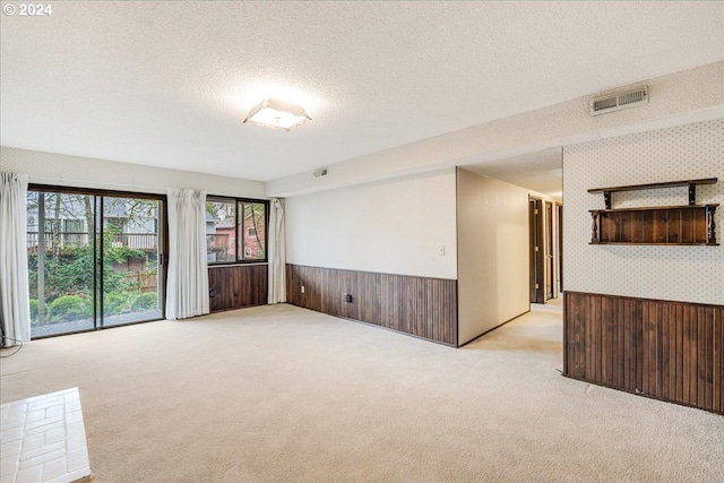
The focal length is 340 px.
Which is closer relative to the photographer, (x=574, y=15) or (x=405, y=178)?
(x=574, y=15)

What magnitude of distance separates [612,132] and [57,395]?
5.32m

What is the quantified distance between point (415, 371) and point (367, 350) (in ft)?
2.72

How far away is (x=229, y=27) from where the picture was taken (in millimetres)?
1923

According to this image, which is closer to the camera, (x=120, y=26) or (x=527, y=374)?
(x=120, y=26)

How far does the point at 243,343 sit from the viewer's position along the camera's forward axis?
14.6 ft

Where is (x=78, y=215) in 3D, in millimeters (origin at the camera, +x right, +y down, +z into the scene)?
(-4259, -391, 5105)

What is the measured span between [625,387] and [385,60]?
3360mm

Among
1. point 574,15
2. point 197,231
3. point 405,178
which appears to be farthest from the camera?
point 197,231

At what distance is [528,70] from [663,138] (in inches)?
53.5

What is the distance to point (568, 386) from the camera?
3.07m

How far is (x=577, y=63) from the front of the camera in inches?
93.0

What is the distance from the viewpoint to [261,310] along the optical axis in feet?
21.3

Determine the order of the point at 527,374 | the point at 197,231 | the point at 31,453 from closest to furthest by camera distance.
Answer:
the point at 31,453 → the point at 527,374 → the point at 197,231

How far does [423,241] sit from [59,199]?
17.5 ft

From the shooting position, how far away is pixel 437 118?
3.39m

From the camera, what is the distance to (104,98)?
2910 mm

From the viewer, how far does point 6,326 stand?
14.3 ft

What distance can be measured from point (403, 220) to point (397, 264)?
65 cm

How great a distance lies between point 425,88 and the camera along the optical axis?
2.73 m

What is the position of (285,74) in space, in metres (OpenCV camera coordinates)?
(-0.56, -1.23, 2.49)

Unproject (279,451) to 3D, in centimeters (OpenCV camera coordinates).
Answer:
(-52, 134, 216)

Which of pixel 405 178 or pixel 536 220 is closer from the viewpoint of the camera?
pixel 405 178
